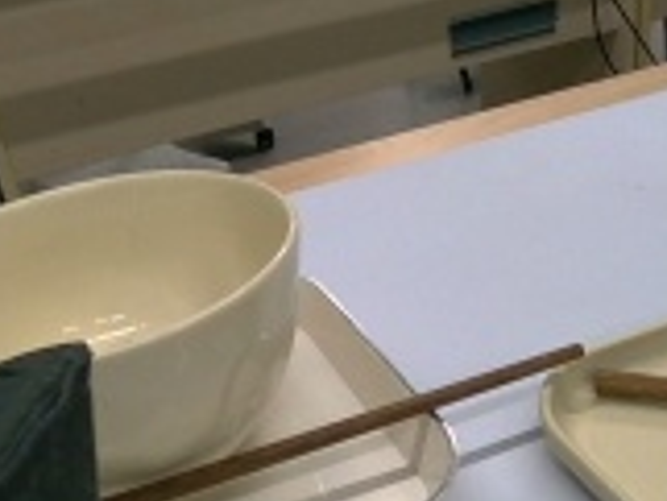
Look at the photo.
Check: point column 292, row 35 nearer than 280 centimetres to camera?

Yes.

